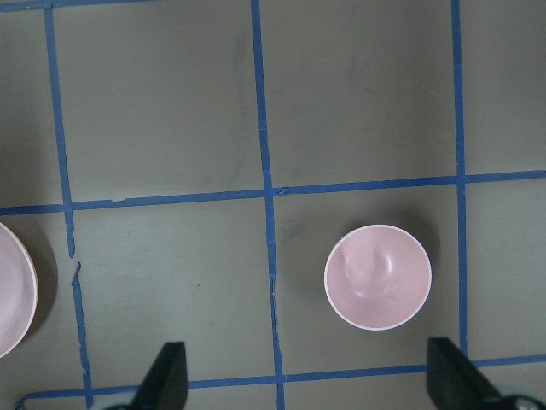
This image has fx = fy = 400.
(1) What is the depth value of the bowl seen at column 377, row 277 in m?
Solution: 0.480
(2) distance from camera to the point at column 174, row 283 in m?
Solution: 0.486
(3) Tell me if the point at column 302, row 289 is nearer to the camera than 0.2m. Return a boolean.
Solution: False
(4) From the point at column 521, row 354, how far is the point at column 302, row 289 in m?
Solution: 0.293
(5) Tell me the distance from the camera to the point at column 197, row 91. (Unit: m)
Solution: 0.463
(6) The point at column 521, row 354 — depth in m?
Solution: 0.501
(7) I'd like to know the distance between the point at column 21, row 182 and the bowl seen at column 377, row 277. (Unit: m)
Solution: 0.442
